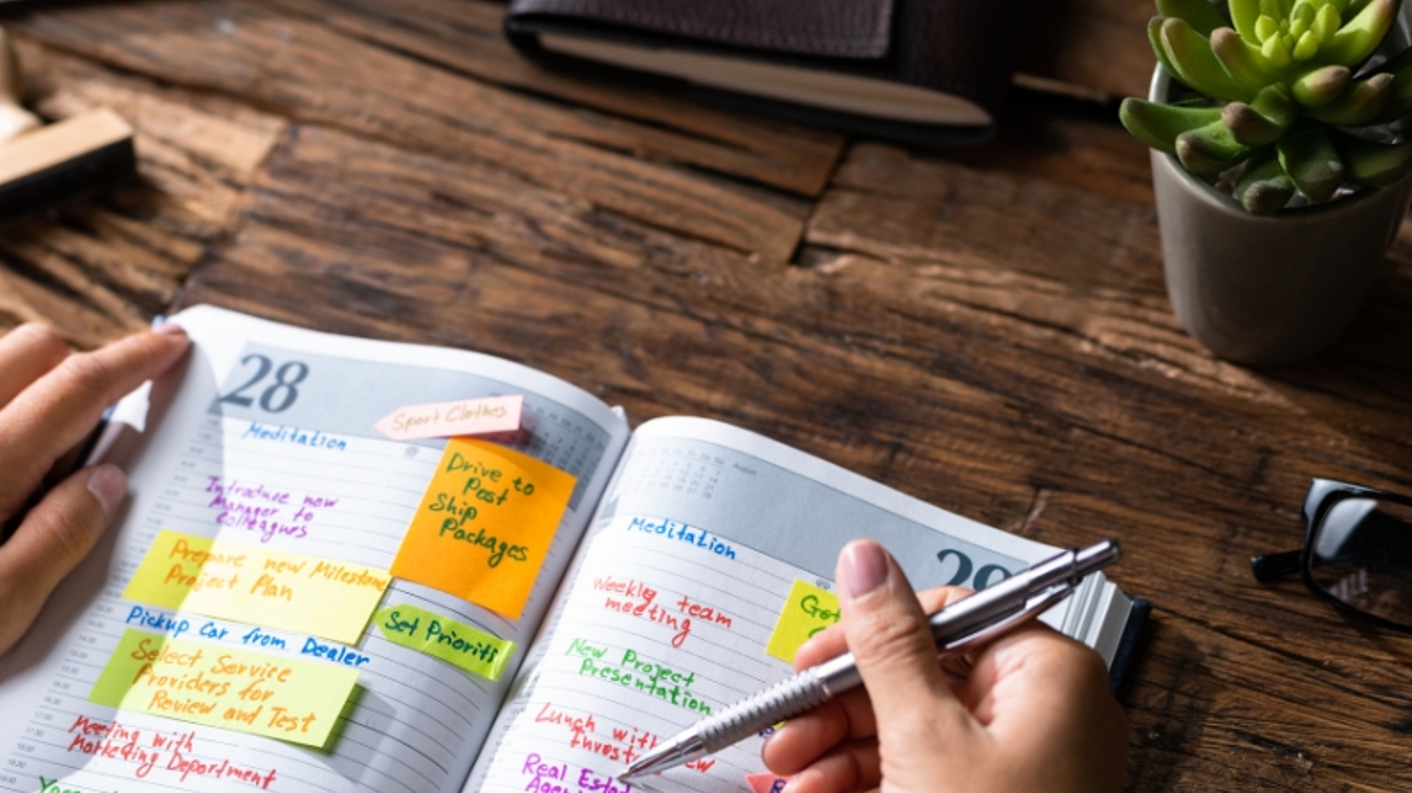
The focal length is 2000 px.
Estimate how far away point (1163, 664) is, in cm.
54.3
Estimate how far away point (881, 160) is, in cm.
64.4
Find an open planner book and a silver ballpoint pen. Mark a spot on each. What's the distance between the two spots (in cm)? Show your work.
Open planner book: at (459, 767), depth ≈ 52.2 cm
Silver ballpoint pen: at (847, 672), depth ≈ 48.3 cm
Difference in the image plane ≈ 9.9 cm
Depth difference = 52.2 - 48.3 = 3.9 cm
Distance = sqrt(difference in the image plane^2 + depth difference^2) = sqrt(9.9^2 + 3.9^2) = 10.6 cm
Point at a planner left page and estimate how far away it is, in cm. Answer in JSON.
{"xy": [253, 678], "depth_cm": 53.1}
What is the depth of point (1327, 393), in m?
0.581
